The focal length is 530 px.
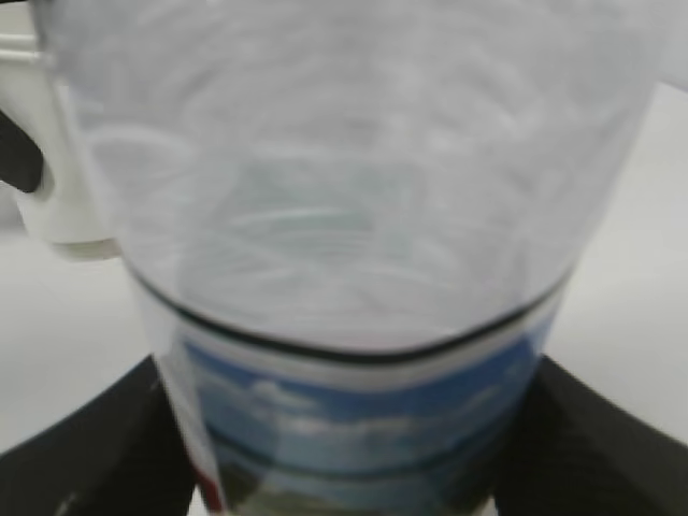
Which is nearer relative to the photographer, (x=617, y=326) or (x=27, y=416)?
(x=27, y=416)

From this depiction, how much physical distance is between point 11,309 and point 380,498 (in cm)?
21.4

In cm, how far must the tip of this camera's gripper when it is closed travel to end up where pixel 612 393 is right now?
12.4

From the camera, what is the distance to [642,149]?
1.106ft

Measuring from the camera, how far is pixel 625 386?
19.4cm

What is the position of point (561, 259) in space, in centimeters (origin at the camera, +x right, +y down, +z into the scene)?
(10.1, 1.0, 25.0)

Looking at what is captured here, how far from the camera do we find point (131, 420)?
7.8cm

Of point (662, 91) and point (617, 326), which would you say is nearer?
point (617, 326)

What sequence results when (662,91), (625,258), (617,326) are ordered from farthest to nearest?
(662,91), (625,258), (617,326)

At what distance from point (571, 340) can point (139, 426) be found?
0.181 metres

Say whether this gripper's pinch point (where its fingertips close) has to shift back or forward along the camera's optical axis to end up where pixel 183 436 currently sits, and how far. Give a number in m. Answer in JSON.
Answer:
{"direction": "back", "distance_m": 0.029}

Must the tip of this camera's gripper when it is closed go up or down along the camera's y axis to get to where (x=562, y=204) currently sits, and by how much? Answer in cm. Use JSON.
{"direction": "up", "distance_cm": 4.4}

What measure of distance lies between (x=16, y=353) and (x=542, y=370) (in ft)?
0.660

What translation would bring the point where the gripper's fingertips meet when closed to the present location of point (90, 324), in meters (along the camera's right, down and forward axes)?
(-0.104, 0.010, 0.098)

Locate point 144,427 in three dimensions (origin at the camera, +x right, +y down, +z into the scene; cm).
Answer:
(-3.0, 2.8, 7.8)

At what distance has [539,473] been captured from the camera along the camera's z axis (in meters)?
0.082

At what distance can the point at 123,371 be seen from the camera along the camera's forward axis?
200 mm

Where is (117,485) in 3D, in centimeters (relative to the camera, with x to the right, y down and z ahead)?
(-2.9, 3.2, 6.8)

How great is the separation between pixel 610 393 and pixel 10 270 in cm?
26.0

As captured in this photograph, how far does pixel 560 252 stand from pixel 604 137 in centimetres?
12.8

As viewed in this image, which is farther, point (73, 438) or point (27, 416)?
point (27, 416)

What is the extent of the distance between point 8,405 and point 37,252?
90 millimetres

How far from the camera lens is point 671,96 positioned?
40.3cm

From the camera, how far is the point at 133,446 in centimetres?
7.3

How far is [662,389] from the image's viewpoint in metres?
0.193

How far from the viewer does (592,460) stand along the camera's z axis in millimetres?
67

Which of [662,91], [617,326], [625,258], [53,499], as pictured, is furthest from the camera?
[662,91]
